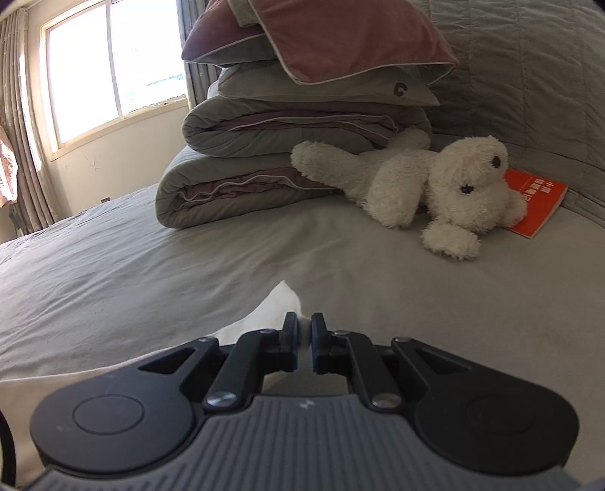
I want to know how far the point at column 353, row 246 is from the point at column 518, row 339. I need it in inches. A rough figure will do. 8 in.
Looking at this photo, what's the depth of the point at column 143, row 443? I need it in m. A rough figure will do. 0.04 m.
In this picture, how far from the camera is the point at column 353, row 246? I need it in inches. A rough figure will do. 13 in.
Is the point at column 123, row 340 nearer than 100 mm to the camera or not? No.
